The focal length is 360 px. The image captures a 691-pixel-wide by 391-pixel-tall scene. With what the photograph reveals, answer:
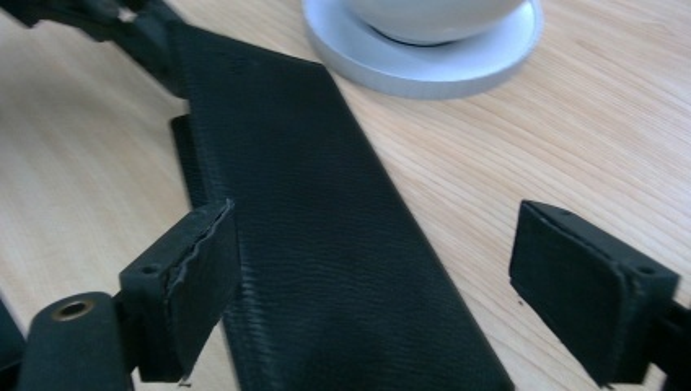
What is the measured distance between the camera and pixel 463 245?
17.5 cm

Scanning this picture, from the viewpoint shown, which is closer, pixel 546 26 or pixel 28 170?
pixel 28 170

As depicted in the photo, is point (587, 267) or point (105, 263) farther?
point (105, 263)

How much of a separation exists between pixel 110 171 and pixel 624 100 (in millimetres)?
315

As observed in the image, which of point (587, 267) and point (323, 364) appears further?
point (323, 364)

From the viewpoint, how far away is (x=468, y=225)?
181mm

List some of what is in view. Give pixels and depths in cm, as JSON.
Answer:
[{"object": "case", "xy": [326, 245], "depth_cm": 13.8}]

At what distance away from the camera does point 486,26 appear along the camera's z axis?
0.655ft

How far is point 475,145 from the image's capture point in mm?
206

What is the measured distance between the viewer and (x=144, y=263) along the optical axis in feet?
0.204

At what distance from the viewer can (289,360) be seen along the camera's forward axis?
10.8 centimetres

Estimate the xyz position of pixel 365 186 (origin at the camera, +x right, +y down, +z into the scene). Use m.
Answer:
(0.010, -0.004, 0.166)

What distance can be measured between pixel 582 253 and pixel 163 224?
17.5 centimetres

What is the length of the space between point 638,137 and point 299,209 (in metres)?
0.210

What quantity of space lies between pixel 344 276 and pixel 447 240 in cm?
6.8

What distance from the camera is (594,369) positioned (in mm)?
68

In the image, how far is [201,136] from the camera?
140 millimetres

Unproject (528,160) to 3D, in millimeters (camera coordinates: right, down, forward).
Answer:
(105, -20, 202)
